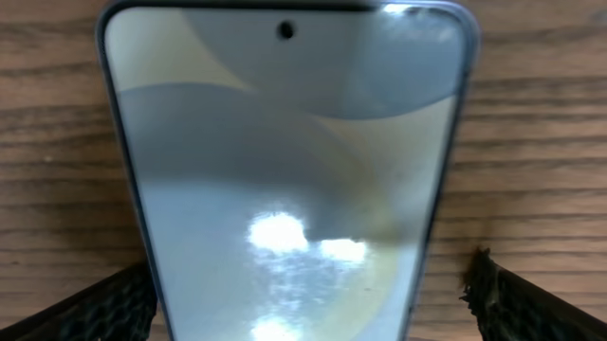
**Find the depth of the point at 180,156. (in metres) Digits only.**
0.073

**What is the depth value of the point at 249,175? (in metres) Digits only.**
0.075

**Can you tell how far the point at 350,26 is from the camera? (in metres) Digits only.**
0.062

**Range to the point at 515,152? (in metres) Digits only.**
0.080

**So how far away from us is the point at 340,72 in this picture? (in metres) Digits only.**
0.066

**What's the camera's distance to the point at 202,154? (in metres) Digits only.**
0.073

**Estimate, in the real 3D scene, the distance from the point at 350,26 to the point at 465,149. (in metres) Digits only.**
0.044

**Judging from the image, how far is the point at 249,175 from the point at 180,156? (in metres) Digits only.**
0.017

